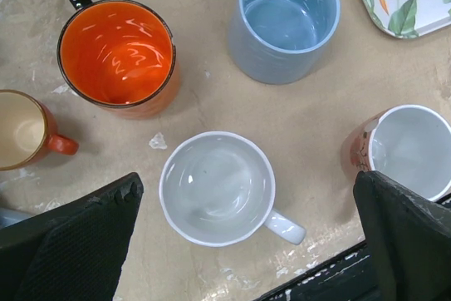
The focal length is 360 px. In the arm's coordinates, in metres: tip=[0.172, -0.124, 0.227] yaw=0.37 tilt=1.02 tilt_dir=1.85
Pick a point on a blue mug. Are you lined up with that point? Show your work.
Blue mug: pixel (287, 11)
Spot straight below the gripper: (230, 183)
Error right in the picture ≈ 0.057 m
Error up in the picture ≈ 0.185 m
Picture right, in the arm's axes = (cos(yaw), sin(yaw)) = (cos(0.37), sin(0.37)) = (0.932, 0.362)
Picture up, in the arm's axes = (-sin(yaw), cos(yaw)) = (-0.362, 0.932)
Move = error right * picture right + error up * picture up = 0.057 * (0.932, 0.362) + 0.185 * (-0.362, 0.932) = (-0.014, 0.193) m
Goal = tip + move = (0.172, -0.124) + (-0.014, 0.193) = (0.158, 0.069) m
Length of the move = sqrt((-0.014)^2 + 0.193^2) = 0.194 m
Lined up (within 0.02 m)? 0.194 >= 0.02, so no
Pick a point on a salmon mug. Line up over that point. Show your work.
Salmon mug: pixel (8, 135)
Spot straight below the gripper: (230, 183)
Error right in the picture ≈ -0.194 m
Error up in the picture ≈ 0.038 m
Picture right, in the arm's axes = (cos(yaw), sin(yaw)) = (cos(0.37), sin(0.37)) = (0.932, 0.362)
Picture up, in the arm's axes = (-sin(yaw), cos(yaw)) = (-0.362, 0.932)
Move = error right * picture right + error up * picture up = -0.194 * (0.932, 0.362) + 0.038 * (-0.362, 0.932) = (-0.195, -0.035) m
Goal = tip + move = (0.172, -0.124) + (-0.195, -0.035) = (-0.023, -0.159) m
Length of the move = sqrt((-0.195)^2 + (-0.035)^2) = 0.198 m
Lined up before moving (within 0.02 m)? 0.198 >= 0.02, so no
